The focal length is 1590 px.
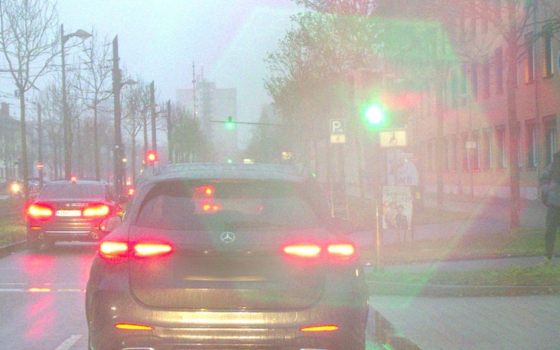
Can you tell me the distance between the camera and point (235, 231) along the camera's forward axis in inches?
381

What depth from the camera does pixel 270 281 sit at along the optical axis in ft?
31.7

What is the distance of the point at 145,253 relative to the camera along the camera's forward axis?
9682 millimetres

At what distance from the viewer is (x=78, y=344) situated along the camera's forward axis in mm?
9593

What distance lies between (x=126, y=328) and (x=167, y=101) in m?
1.39

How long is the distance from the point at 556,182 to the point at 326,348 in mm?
10438

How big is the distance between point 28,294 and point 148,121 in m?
1.29

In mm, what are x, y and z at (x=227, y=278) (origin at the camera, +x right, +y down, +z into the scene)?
(-317, 628, 9661)

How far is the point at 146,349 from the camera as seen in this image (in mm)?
9602

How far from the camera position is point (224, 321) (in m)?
9.67

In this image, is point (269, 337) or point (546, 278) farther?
point (546, 278)

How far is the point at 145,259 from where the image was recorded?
9.67m

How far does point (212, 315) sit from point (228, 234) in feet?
1.65

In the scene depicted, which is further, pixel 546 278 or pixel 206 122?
pixel 546 278

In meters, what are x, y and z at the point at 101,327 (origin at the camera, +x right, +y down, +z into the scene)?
(-1.08, 0.92, 9.60)

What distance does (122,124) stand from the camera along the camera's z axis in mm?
9677

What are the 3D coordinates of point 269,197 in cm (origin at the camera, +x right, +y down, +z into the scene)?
(-6, 13, 972)

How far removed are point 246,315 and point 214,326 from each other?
21cm

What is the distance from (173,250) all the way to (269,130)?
0.94m

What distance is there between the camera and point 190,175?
9679 mm
